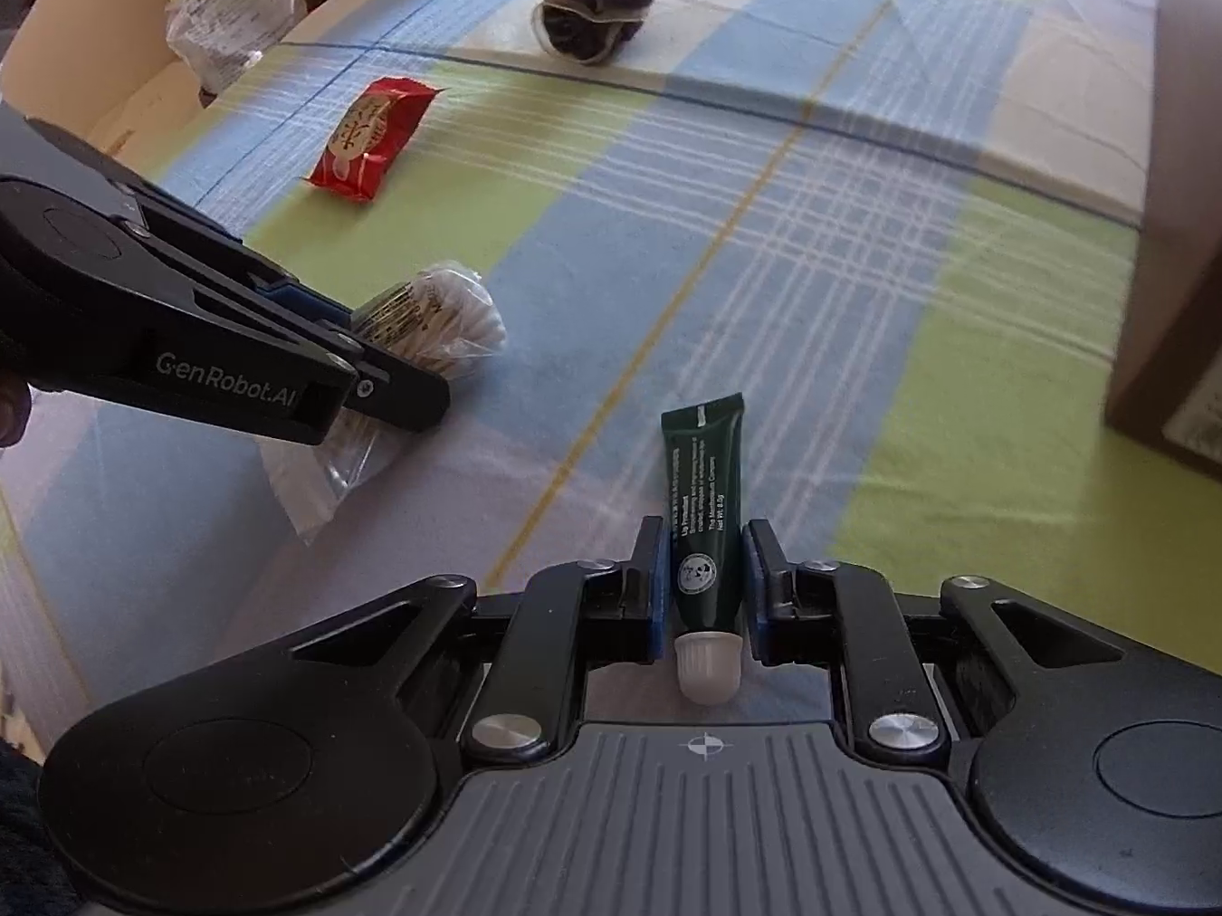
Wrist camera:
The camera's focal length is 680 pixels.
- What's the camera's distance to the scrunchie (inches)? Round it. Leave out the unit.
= 11
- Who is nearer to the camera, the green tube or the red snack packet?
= green tube
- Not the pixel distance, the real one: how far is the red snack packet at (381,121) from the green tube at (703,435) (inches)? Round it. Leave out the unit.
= 8
